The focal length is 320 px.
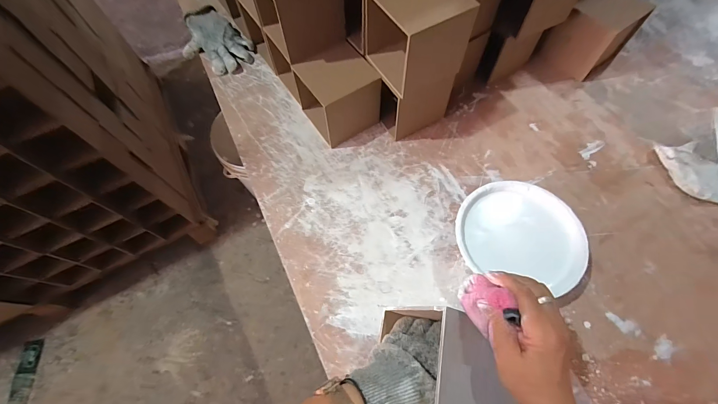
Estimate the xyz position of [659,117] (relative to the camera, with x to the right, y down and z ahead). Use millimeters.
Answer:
(560, -157, 601)

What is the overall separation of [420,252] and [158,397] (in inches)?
46.25

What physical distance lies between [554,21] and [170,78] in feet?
5.50

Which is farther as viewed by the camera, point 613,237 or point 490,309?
point 613,237

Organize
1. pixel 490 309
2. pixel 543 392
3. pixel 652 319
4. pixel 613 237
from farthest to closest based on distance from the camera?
pixel 613 237
pixel 652 319
pixel 490 309
pixel 543 392

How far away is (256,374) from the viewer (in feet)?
3.56

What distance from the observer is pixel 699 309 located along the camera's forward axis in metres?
0.46

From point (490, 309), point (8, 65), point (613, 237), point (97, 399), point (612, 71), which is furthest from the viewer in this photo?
point (97, 399)

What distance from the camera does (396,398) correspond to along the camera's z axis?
0.992 ft

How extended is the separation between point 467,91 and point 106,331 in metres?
1.43

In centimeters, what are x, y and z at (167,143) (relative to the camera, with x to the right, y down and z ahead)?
(-71.4, -21.8, 120.1)

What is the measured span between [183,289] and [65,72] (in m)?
0.81

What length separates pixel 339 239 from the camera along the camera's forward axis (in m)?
0.51

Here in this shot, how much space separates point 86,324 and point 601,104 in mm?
1673

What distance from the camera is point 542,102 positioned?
630mm

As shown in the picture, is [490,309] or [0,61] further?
[0,61]

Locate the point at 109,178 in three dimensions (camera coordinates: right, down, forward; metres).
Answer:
(-0.631, -0.060, 0.814)

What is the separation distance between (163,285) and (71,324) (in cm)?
34.9

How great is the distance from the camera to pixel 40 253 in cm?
89.1

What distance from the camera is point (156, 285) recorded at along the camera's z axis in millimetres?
1215

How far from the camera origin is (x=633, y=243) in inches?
19.47

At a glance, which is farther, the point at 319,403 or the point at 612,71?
the point at 612,71

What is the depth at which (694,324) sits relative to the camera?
0.45 m
